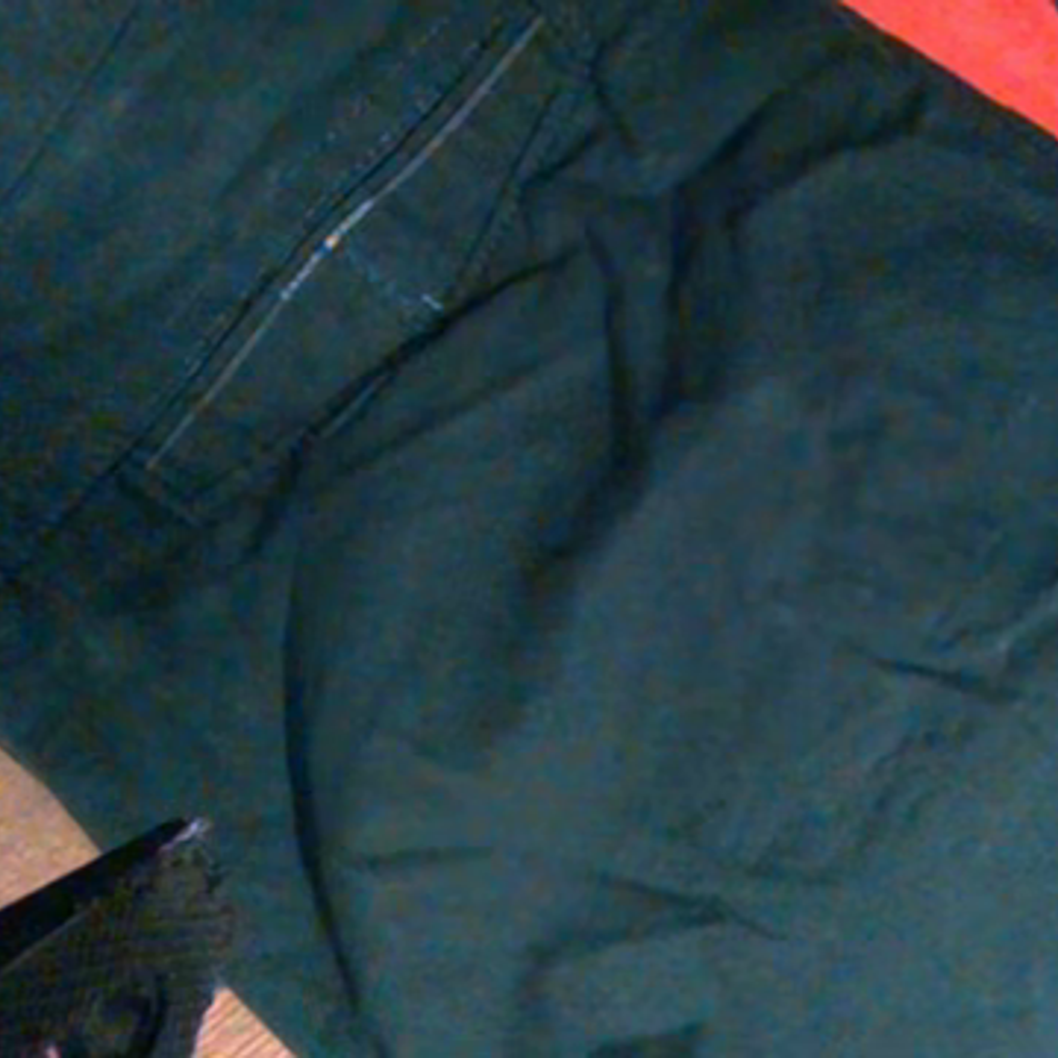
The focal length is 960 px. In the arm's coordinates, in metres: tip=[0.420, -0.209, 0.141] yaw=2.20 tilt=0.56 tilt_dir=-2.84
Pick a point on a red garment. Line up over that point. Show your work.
Red garment: pixel (1009, 45)
Spot straight below the gripper: (567, 737)
Offset right in the image: about 0.116 m
Offset up in the image: about 0.179 m
Image right, in the arm's axes = (cos(yaw), sin(yaw)) = (cos(2.20), sin(2.20)) = (-0.589, 0.808)
Image up, in the arm's axes = (-sin(yaw), cos(yaw)) = (-0.808, -0.589)
Move = offset right * image right + offset up * image up = 0.116 * (-0.589, 0.808) + 0.179 * (-0.808, -0.589) = (-0.213, -0.012) m
Target = tip + move = (0.420, -0.209) + (-0.213, -0.012) = (0.207, -0.221) m
Distance to move = sqrt((-0.213)^2 + (-0.012)^2) = 0.213 m
Lined up to begin with (within 0.02 m)? 0.213 >= 0.02, so no
